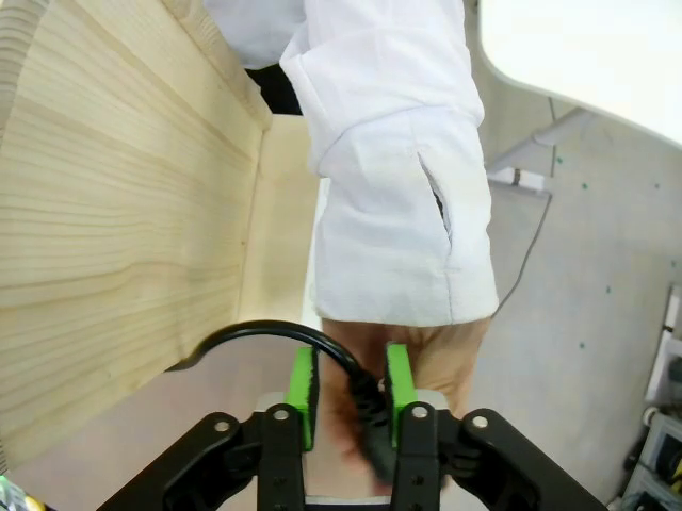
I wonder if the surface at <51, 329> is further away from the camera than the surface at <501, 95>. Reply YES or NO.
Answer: NO.
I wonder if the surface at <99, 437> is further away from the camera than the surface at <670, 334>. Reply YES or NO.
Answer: NO.
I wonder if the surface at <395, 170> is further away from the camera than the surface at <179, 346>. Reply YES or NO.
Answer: NO.
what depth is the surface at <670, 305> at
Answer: It's about 121.2 cm away.
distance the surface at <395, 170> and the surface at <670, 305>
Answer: ~174.8 cm
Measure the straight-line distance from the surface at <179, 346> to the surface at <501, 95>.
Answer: 137.8 cm
